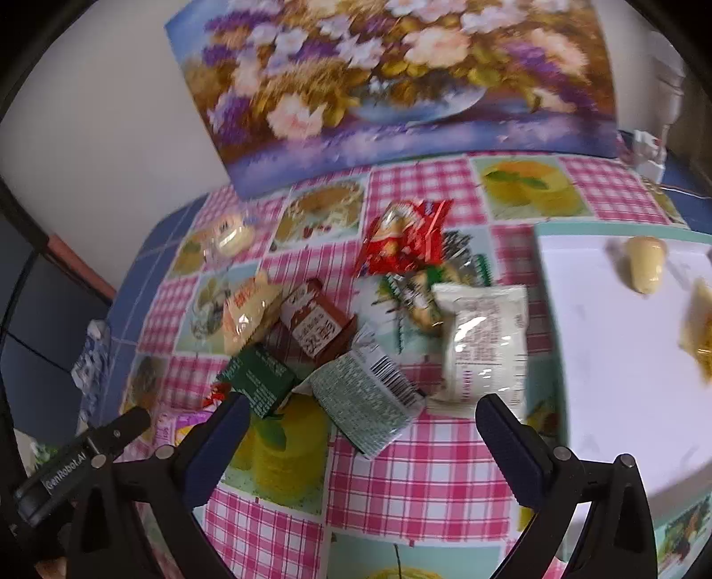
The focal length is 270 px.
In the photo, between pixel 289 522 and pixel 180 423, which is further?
pixel 180 423

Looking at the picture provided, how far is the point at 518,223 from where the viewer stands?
0.211 m

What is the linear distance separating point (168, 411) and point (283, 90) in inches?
15.78

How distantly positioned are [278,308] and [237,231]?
15.7 centimetres

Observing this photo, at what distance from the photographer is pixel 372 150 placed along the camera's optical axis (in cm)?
31.1

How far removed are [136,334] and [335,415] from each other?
0.424 m

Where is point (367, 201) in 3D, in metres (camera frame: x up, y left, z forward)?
(0.127, -0.008, 0.291)

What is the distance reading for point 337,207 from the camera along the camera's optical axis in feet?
0.998

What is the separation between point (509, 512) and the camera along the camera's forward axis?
0.116 metres

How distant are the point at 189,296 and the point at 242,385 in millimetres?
220

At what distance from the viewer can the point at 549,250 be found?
7.24 inches

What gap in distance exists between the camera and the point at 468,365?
0.486 feet

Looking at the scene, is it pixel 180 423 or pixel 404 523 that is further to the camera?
pixel 180 423

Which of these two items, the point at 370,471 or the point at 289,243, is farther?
the point at 289,243

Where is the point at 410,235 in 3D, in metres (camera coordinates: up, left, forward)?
(0.057, -0.036, 0.190)

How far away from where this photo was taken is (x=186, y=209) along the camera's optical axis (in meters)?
0.536

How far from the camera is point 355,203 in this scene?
0.969 feet

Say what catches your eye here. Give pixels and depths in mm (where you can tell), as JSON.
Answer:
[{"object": "small yellow cake", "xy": [645, 263]}, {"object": "white packet", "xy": [482, 343], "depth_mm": 148}, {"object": "dark green packet", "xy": [256, 379], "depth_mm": 196}, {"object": "red packet", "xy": [405, 240], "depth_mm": 194}, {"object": "barcode", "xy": [394, 381], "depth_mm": 156}, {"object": "yellow packet", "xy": [700, 334]}]
